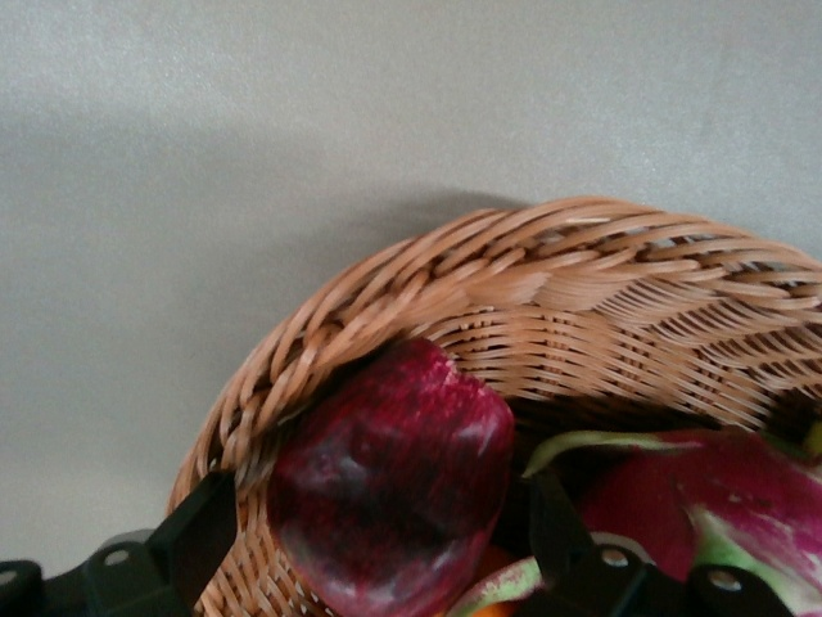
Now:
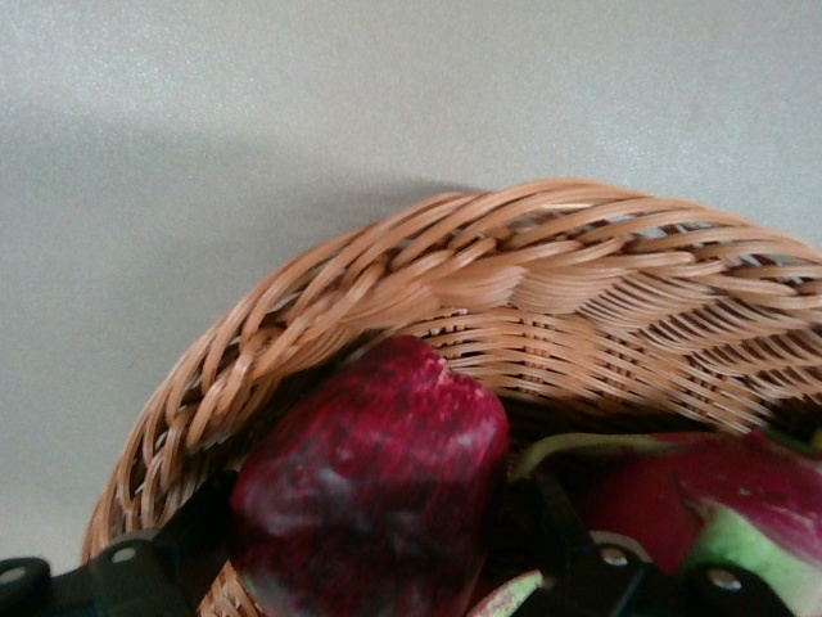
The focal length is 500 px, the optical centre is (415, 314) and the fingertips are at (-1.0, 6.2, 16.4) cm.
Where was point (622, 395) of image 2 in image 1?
[635, 385]
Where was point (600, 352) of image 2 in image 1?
[615, 346]
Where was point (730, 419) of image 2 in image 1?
[735, 408]
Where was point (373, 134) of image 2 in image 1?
[411, 149]
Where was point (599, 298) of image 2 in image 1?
[614, 298]
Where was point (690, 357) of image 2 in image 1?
[698, 351]
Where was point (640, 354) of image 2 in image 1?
[651, 347]
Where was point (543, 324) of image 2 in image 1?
[563, 320]
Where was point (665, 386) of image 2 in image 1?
[675, 377]
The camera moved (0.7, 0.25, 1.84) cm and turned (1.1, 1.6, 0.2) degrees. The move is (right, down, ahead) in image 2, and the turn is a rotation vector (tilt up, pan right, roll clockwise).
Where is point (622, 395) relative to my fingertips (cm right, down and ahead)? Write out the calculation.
Same point in image 1: (635, 385)
Lens distortion: small
With the camera's turn undone = (635, 385) rotated by (-1.1, -1.6, -0.2) degrees = (619, 393)
Shift in x = 619 - 622 = -3 px, too small to triangulate
Estimated depth: about 17.2 cm
Right of the camera = (x - centre x) * depth / focal length = (622 - 415) * 17.2 / 500 = 7.1 cm
Down from the camera = (y - centre y) * depth / focal length = (395 - 314) * 17.2 / 500 = 2.8 cm
Offset = (right, down, depth) - fingertips = (7.1, 2.8, 17.2) - (-1.0, 6.2, 16.4) = (8.1, -3.4, 0.8) cm
If I closed now, would that point be between the fingertips? no
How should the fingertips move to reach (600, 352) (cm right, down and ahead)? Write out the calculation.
Same point in image 1: (615, 346)
Lens distortion: small
With the camera's turn undone = (615, 346) rotated by (-1.1, -1.6, -0.2) degrees = (599, 355)
Shift in y = 355 - 352 = 3 px, too small to triangulate
Estimated depth: about 16.7 cm
Right of the camera = (x - centre x) * depth / focal length = (600 - 415) * 16.7 / 500 = 6.2 cm
Down from the camera = (y - centre y) * depth / focal length = (352 - 314) * 16.7 / 500 = 1.3 cm
Offset = (right, down, depth) - fingertips = (6.2, 1.3, 16.7) - (-1.0, 6.2, 16.4) = (7.2, -4.9, 0.3) cm
If I closed now, would that point be between the fingertips? no
